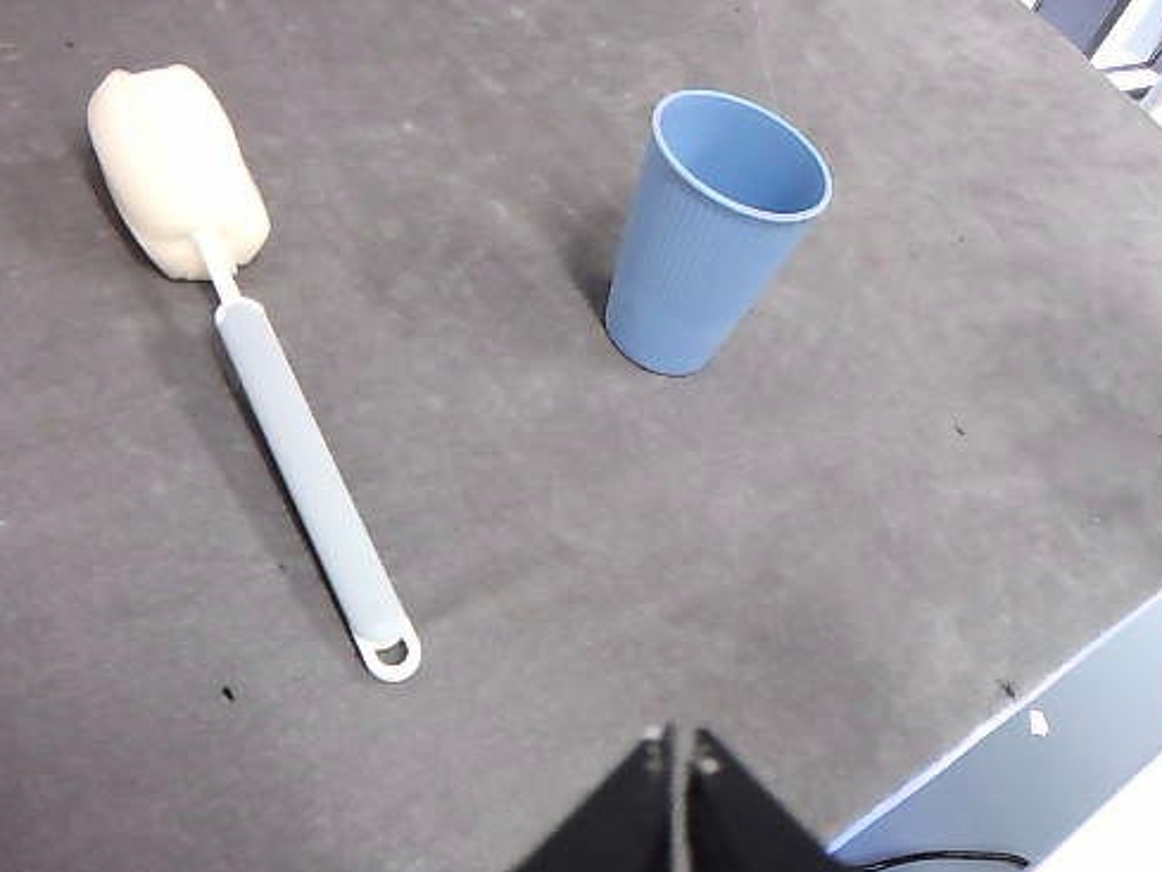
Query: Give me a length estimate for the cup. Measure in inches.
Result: 4.8
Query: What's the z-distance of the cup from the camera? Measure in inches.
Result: 17.6
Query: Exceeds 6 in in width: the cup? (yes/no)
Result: no
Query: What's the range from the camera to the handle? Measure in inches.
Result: 14.6
